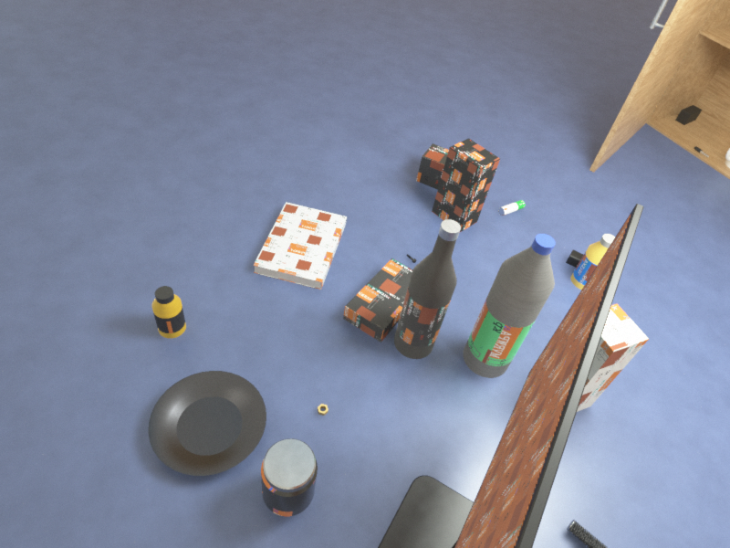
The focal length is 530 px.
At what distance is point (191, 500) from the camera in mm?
781

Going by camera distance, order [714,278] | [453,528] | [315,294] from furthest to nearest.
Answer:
[714,278] > [315,294] > [453,528]

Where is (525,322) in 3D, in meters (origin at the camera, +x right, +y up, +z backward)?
(0.261, -0.079, -0.870)

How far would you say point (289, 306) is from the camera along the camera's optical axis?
104.7 centimetres

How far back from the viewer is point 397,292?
1.053 m

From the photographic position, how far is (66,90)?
1.458m

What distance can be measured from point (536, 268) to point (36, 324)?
0.861 metres

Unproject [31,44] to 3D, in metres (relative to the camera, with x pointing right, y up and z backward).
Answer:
(-1.000, 0.688, -1.602)

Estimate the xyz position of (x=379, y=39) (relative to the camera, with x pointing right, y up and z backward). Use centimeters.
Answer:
(5.1, 83.9, -191.7)

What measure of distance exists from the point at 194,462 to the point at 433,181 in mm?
863

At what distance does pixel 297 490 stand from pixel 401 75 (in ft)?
4.642

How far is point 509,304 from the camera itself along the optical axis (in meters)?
0.847

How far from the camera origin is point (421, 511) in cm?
80.1

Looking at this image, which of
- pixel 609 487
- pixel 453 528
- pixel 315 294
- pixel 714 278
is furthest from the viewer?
pixel 714 278

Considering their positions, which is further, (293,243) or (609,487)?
(293,243)

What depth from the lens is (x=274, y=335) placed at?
0.996 meters

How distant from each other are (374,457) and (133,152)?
3.100 feet

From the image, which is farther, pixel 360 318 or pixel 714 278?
pixel 714 278

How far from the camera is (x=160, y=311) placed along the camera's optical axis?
913 millimetres

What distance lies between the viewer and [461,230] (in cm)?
125.5

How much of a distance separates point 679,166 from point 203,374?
57.52 inches

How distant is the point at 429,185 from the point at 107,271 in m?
0.772
